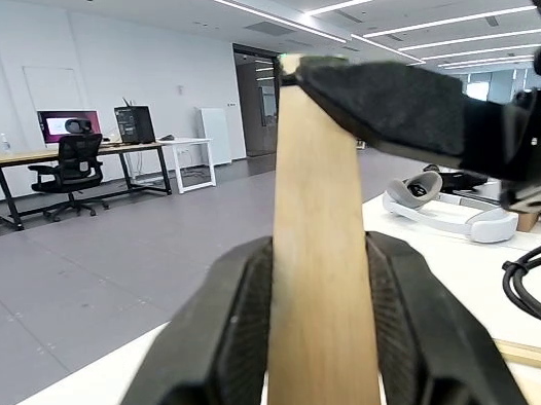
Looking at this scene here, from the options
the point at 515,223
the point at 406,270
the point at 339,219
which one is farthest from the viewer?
the point at 515,223

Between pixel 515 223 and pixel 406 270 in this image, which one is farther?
pixel 515 223

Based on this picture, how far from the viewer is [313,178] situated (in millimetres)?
98

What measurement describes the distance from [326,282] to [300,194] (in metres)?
0.028

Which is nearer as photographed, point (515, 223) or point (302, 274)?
point (302, 274)

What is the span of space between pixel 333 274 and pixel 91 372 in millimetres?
401

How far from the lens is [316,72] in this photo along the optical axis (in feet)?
0.347

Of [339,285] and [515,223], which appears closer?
[339,285]

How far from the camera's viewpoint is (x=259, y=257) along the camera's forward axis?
0.081 metres

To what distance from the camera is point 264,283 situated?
0.266ft

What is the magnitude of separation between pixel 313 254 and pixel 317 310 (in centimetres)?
1.6

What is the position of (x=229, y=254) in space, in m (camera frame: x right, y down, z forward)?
(-0.011, 0.014, 0.083)

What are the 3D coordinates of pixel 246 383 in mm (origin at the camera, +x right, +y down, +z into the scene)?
(-5, 38, 63)

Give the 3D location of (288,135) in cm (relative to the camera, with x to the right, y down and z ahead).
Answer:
(0.6, -2.2, 10.5)

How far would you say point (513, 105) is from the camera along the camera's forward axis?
0.316 feet

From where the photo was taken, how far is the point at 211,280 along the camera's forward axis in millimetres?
72

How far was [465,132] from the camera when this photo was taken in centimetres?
9.4

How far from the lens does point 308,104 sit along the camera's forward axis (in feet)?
0.353

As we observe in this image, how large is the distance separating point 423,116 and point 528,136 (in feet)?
0.121

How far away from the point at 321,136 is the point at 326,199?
23 mm

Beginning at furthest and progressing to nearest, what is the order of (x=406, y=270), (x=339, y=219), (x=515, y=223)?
(x=515, y=223) → (x=339, y=219) → (x=406, y=270)

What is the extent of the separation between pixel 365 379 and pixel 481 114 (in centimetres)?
8.8

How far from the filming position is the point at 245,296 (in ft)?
0.220
